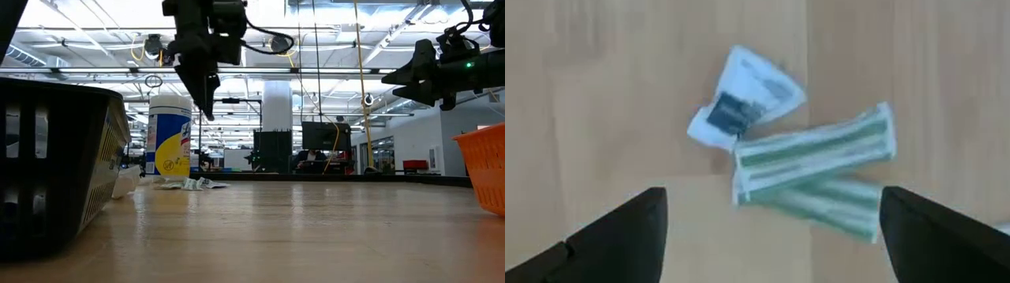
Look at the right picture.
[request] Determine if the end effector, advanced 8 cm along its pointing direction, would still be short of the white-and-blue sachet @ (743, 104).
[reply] Yes
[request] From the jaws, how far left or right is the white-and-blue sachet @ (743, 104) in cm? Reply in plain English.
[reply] The lateral shift required before the jaws line up with the white-and-blue sachet @ (743, 104) is 0.5 cm left.
